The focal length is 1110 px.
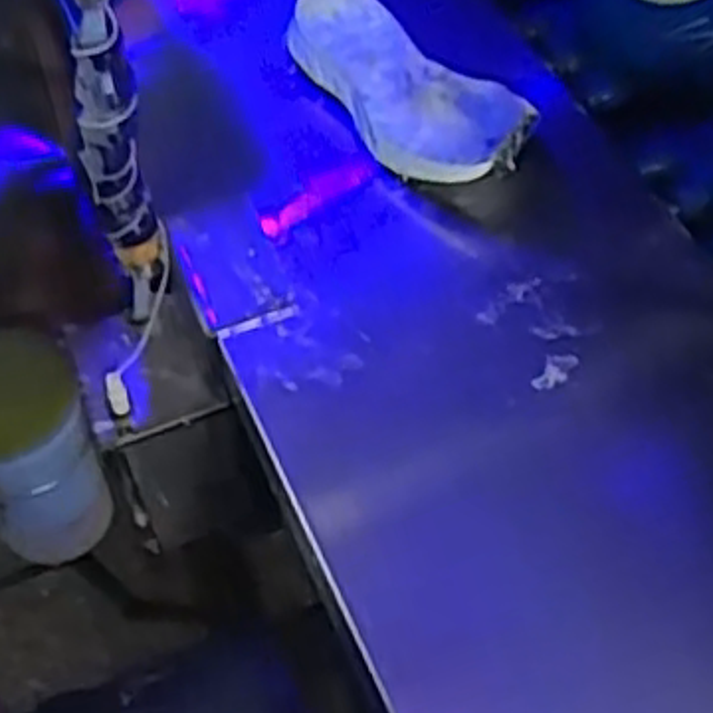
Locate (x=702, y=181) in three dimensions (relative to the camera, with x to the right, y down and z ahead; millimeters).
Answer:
(193, -98, 618)

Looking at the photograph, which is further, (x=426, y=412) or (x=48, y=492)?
(x=48, y=492)

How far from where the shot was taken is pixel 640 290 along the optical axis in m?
0.53

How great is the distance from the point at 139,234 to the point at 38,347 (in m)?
0.10

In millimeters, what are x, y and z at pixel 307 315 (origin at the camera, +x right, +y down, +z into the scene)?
(-24, -20, 538)

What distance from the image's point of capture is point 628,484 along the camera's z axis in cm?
53.1

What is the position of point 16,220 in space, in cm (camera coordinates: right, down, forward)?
(-23.2, -9.2, 75.2)

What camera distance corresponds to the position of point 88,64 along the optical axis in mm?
445

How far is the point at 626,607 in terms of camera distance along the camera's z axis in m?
0.55

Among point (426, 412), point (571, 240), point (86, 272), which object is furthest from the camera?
point (86, 272)

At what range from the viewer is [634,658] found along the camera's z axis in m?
0.56

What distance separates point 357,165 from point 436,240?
6.3cm

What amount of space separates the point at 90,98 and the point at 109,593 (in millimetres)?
798

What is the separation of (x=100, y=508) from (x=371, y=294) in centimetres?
21.2

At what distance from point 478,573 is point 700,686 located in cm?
13.1

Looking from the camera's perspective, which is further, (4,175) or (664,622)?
(4,175)

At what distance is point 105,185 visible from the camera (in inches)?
19.66

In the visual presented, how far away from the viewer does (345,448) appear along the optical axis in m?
0.51

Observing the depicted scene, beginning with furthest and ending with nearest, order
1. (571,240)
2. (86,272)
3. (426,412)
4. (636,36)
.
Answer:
(86,272)
(636,36)
(571,240)
(426,412)

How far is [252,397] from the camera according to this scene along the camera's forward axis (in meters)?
0.52

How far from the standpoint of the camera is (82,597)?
1.17m

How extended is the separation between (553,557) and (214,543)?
661 mm

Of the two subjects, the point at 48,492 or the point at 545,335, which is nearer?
the point at 545,335
